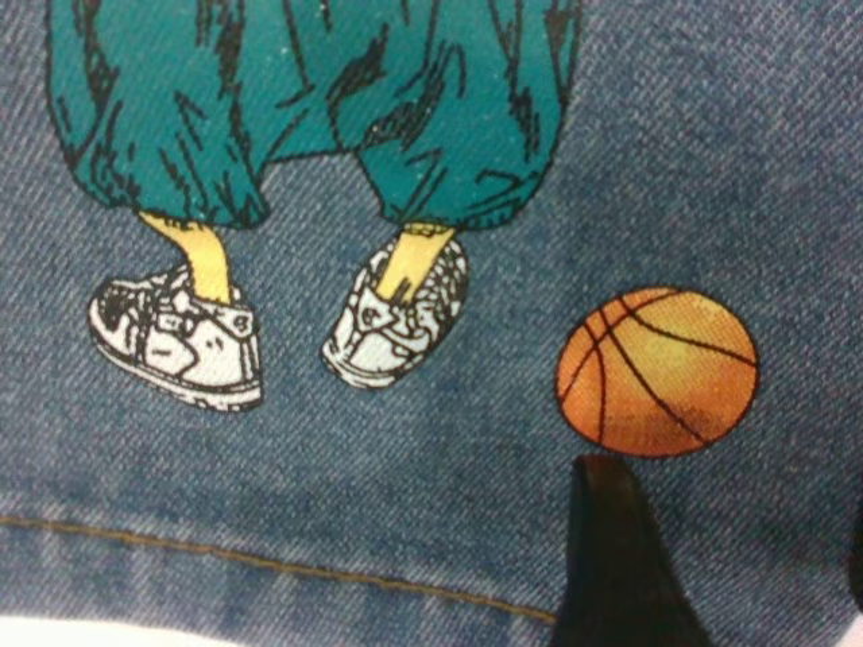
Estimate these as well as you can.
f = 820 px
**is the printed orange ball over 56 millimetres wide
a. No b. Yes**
a. No

